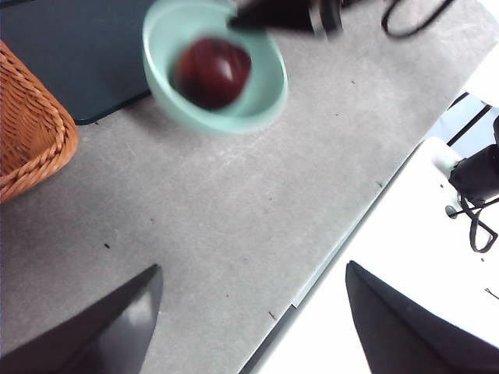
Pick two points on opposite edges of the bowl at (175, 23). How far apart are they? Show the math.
Physical size ≈ 13.8 cm
Edges: (144, 67), (284, 67)
Size in the image = 284 − 144 = 140 px
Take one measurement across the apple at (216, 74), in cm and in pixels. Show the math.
Physical size ≈ 6.4 cm
Edges: (179, 57), (242, 87)
Size in the image = √((242 − 179)² + (87 − 57)²) = 70 px
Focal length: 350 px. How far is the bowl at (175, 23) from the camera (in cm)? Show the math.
Depth = focal length × physical size / size in the image = 350 × 13.8 / 140 = 34.5 cm
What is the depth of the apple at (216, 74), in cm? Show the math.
Depth = focal length × physical size / size in the image = 350 × 6.4 / 70 = 32.0 cm
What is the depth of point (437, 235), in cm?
44.4
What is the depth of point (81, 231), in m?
0.30
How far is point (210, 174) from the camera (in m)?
0.36
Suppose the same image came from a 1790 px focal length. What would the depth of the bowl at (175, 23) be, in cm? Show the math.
Depth = focal length × physical size / size in the image = 1790 × 13.8 / 140 = 176.4 cm
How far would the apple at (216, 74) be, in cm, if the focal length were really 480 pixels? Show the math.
Depth = focal length × physical size / size in the image = 480 × 6.4 / 70 = 43.9 cm
